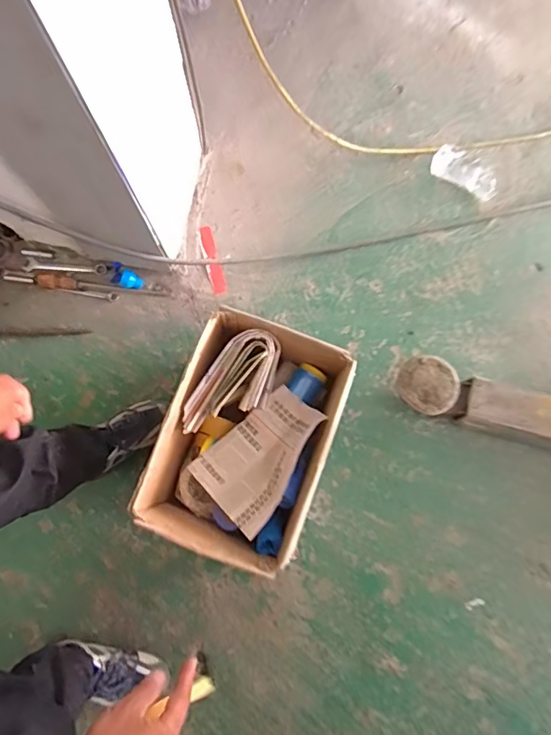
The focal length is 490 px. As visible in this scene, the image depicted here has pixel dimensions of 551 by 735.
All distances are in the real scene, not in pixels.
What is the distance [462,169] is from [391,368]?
0.58 metres

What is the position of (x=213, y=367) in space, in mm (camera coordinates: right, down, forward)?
(-117, -1, 916)

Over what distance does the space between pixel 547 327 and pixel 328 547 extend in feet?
2.54

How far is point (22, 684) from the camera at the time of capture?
75.9 cm

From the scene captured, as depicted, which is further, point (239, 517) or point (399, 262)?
point (399, 262)

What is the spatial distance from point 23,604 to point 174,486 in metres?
0.45

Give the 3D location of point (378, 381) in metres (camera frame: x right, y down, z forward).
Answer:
(0.255, 0.033, 1.218)

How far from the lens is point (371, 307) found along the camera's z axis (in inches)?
49.26

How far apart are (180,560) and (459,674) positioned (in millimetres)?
661

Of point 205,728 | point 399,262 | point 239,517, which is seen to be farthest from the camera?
point 399,262

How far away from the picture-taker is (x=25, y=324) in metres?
1.22

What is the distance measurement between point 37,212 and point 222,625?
997mm

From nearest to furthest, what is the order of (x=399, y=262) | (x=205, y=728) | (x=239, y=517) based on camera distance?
(x=239, y=517) < (x=205, y=728) < (x=399, y=262)

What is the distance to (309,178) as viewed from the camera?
1326 mm

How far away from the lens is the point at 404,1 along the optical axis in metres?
1.41

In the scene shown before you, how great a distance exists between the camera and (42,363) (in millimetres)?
1242

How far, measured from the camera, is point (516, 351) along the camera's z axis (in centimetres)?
122.9

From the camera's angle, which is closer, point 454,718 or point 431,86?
point 454,718

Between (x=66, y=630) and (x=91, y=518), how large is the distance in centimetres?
23.9

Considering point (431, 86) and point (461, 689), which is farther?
point (431, 86)

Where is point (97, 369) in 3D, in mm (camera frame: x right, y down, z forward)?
(-447, 5, 1216)

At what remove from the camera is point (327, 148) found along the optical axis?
4.389 ft

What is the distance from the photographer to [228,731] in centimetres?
105.6
